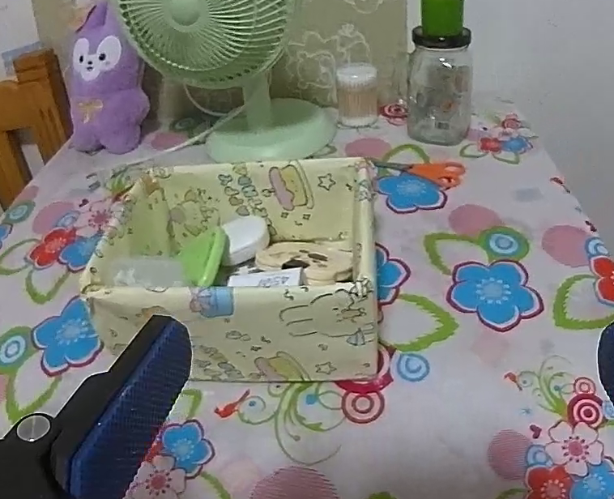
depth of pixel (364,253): 31.3 cm
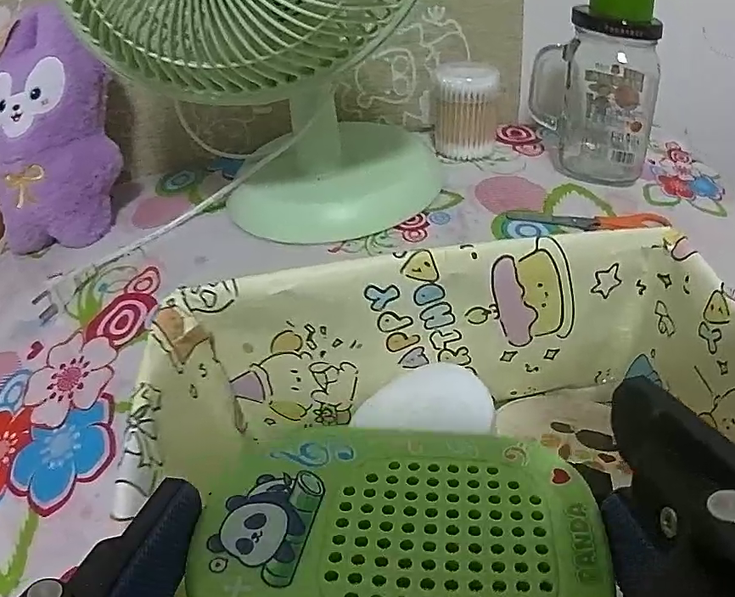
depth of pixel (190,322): 17.2 cm
